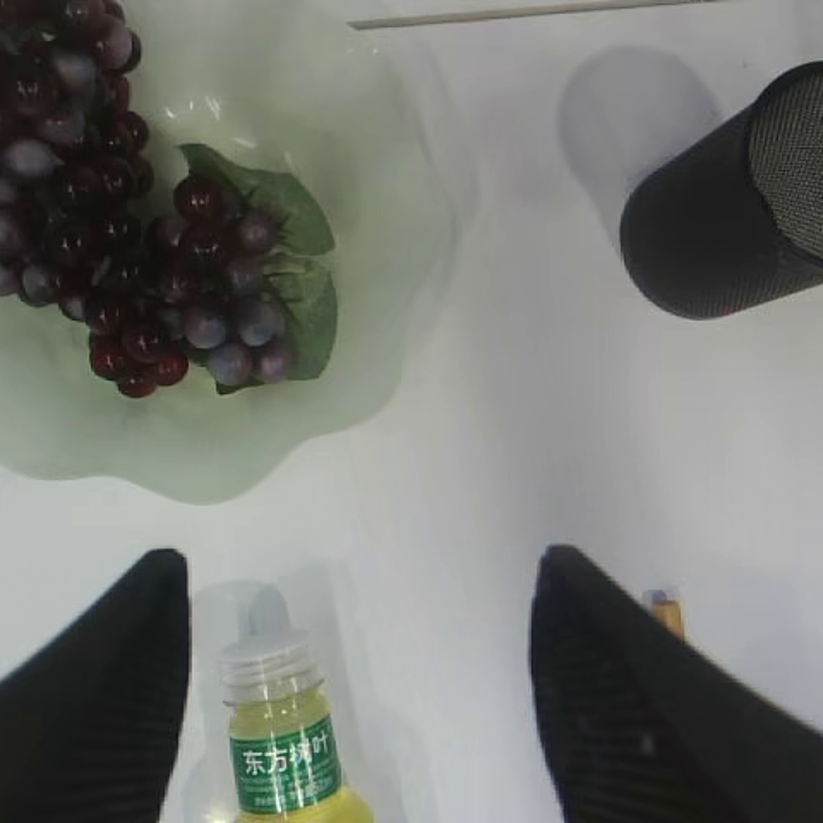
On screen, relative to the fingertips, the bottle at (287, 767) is lower.
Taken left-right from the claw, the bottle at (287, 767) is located 1.0 in to the left.
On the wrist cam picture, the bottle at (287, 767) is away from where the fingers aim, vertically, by 6.8 in down.
